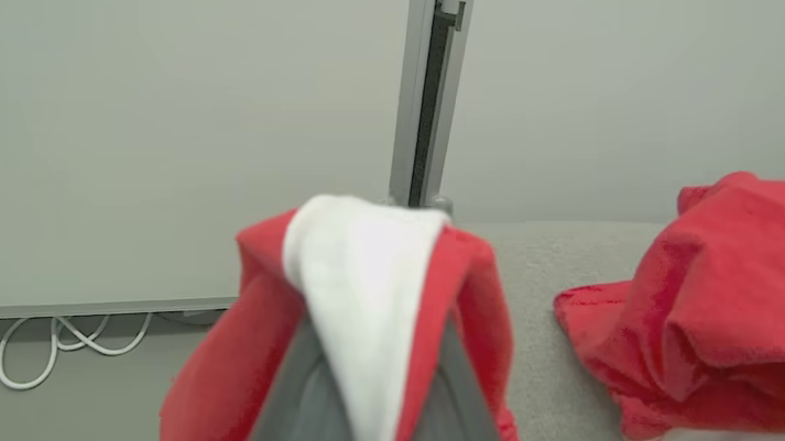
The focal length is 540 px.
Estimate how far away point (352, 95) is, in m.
0.665
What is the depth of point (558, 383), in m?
0.299
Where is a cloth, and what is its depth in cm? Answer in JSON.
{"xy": [769, 331], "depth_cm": 19.0}
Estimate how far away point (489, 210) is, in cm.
78.4
